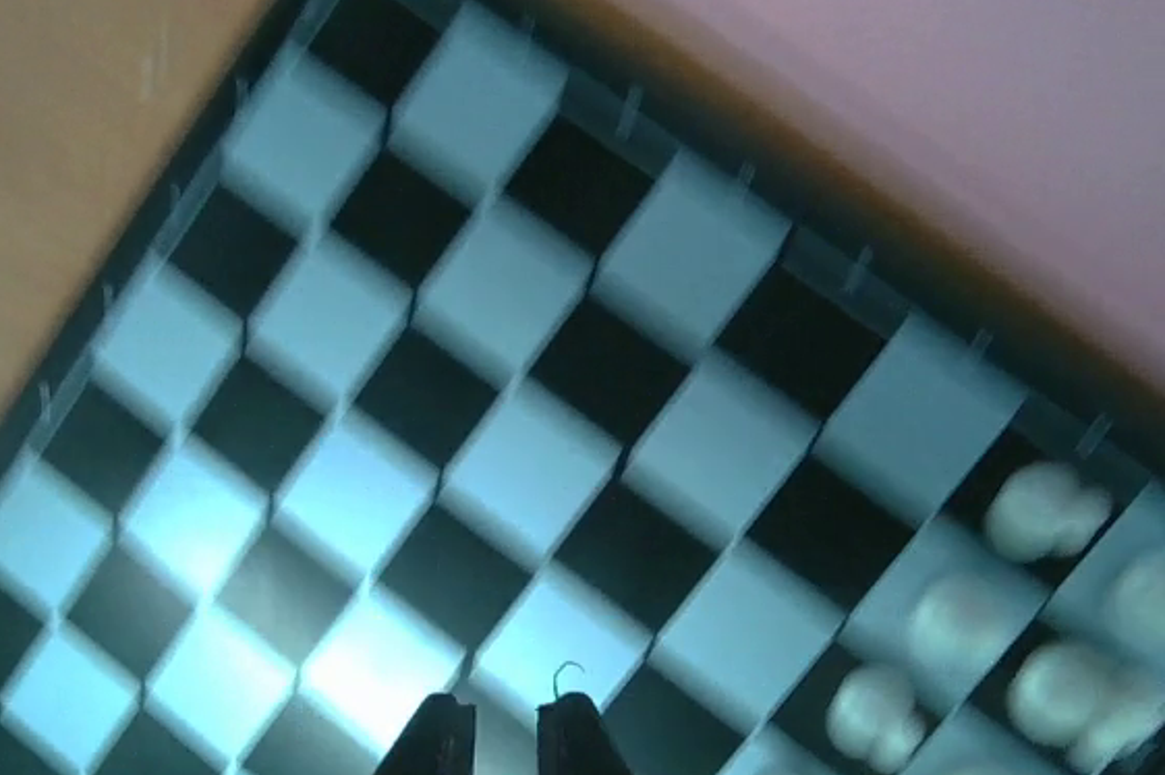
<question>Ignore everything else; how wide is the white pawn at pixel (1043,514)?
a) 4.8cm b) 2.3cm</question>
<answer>b</answer>
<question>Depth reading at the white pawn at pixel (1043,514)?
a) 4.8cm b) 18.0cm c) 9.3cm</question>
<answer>b</answer>
